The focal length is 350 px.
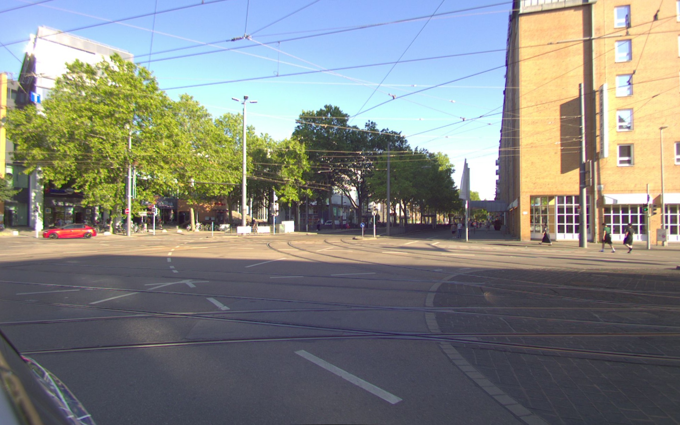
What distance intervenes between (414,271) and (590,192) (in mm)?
25494

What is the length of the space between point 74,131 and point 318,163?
33242mm

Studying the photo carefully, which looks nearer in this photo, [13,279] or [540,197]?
[13,279]

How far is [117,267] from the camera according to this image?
11.7 meters

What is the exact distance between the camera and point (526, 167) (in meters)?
30.2

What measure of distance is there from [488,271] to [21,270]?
14.9 metres

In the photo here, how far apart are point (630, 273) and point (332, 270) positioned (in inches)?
368

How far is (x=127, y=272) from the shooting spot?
10.8m

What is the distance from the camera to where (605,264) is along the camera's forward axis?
47.0 feet

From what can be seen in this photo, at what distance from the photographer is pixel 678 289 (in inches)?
325

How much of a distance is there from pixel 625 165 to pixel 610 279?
2446cm

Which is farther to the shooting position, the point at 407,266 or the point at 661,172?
the point at 661,172

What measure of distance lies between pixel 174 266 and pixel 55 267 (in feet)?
12.0

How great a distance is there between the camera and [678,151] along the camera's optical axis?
27.3 m

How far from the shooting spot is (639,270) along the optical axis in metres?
11.9

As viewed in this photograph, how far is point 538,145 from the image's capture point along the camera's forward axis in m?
30.1

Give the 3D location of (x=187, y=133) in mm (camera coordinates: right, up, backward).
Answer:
(-22194, 11365, -53245)

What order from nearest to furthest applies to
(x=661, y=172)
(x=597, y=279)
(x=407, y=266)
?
(x=597, y=279) → (x=407, y=266) → (x=661, y=172)

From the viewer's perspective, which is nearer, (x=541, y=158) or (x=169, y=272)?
(x=169, y=272)

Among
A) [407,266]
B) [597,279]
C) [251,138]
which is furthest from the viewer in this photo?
[251,138]

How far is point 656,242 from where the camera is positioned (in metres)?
27.4

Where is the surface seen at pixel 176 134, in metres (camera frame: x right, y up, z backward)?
(-19.66, 9.33, -43.89)

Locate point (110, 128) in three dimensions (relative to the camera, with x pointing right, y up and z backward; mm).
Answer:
(-23348, 8369, -36808)
